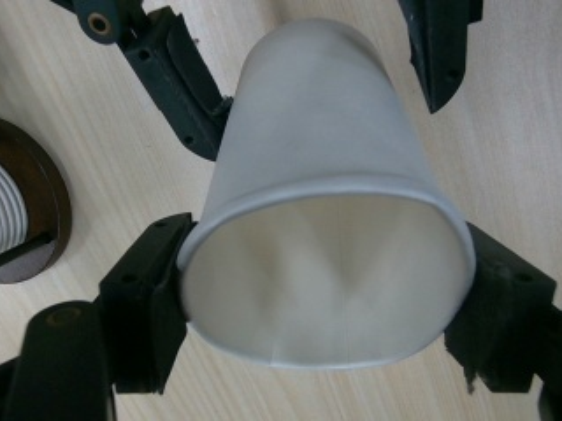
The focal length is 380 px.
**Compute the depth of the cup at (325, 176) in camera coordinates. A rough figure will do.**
roughly 0.06m

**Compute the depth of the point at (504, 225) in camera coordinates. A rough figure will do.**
roughly 0.19m

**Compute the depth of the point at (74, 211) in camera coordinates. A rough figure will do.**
roughly 0.23m

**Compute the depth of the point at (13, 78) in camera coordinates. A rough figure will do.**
roughly 0.21m

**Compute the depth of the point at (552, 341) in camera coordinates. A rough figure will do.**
roughly 0.06m

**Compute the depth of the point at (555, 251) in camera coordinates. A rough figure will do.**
roughly 0.19m

